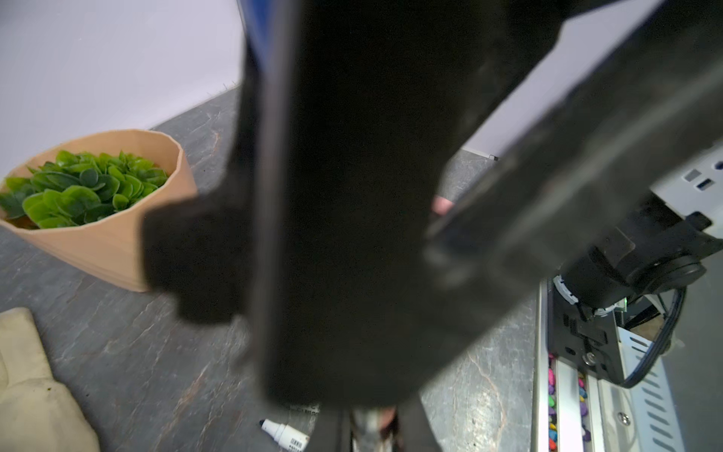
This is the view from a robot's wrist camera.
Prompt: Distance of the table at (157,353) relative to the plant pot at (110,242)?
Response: Around 11.4 centimetres

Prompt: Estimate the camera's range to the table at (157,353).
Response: Around 25.2 centimetres

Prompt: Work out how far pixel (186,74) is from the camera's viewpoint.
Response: Around 54.2 centimetres

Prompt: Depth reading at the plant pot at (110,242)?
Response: Around 21.0 centimetres

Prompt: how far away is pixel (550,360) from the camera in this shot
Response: Around 28.4 centimetres

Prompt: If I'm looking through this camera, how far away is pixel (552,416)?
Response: Around 25.0 centimetres

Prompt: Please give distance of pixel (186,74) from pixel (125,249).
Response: Around 48.3 centimetres

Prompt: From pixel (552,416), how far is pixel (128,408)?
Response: Around 39.5 centimetres

